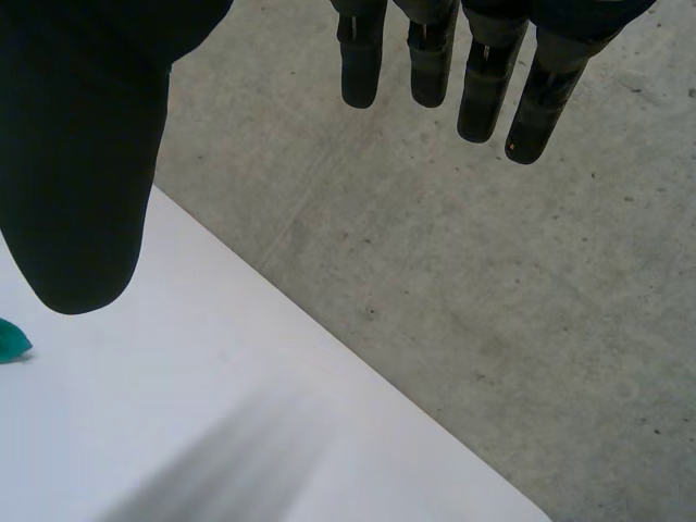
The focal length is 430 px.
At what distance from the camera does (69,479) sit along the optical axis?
297 mm

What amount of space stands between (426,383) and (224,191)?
0.486m

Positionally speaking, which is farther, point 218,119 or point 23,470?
point 218,119

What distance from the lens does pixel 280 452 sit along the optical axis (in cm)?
43.5

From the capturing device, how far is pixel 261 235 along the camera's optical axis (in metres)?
0.764

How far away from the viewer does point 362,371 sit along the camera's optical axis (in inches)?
27.32

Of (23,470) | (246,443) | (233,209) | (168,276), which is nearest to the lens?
(23,470)

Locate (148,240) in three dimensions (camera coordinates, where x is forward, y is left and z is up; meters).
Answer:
(0.635, 0.291, 0.025)

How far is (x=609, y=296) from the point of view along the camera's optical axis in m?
0.612

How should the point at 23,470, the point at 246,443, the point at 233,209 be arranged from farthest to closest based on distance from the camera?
the point at 233,209 > the point at 246,443 > the point at 23,470

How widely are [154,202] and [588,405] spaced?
77.8 cm

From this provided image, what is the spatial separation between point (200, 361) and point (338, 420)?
0.619 ft

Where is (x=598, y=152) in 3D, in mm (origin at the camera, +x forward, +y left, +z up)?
(597, -358, 147)

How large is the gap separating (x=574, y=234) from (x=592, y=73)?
22.4cm

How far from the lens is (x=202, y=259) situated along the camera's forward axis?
2.247 ft

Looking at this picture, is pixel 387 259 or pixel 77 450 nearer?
pixel 77 450

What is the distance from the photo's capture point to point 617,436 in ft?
2.061

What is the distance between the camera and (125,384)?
393 millimetres

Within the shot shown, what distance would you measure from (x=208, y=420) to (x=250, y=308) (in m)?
0.244

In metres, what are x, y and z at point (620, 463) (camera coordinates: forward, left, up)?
(0.630, -0.411, -0.307)

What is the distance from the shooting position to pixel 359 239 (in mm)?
712

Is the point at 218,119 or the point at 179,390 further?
the point at 218,119

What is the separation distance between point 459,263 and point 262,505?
1.446 ft
